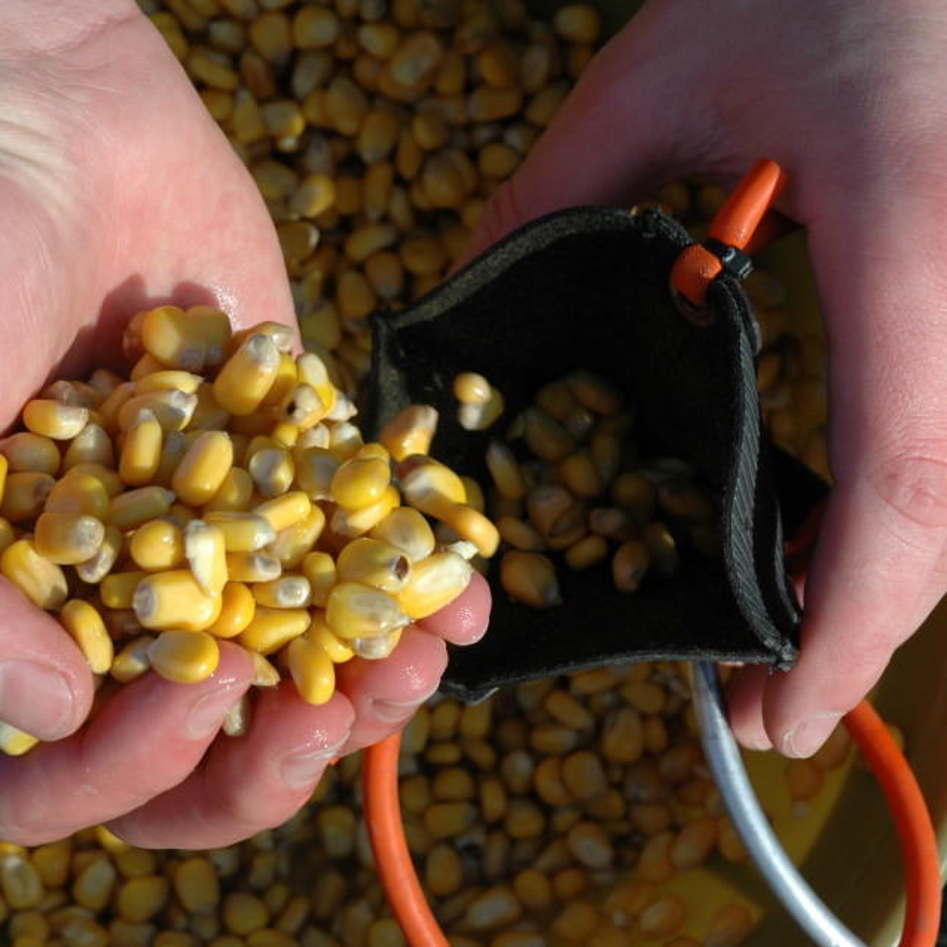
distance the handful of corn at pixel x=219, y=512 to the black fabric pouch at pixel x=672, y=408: 10.3 cm
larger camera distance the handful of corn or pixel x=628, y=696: pixel x=628, y=696
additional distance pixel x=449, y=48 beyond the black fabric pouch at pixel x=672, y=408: 9.9 cm
